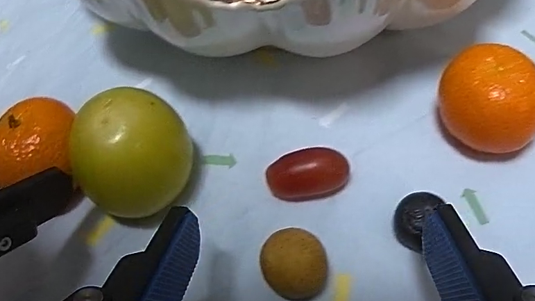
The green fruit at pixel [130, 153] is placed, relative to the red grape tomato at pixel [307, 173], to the left in this shot.
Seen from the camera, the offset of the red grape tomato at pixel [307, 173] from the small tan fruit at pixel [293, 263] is 0.4 cm right, 2.3 cm up and 2.7 cm forward.
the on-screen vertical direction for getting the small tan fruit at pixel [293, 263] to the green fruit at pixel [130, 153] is up
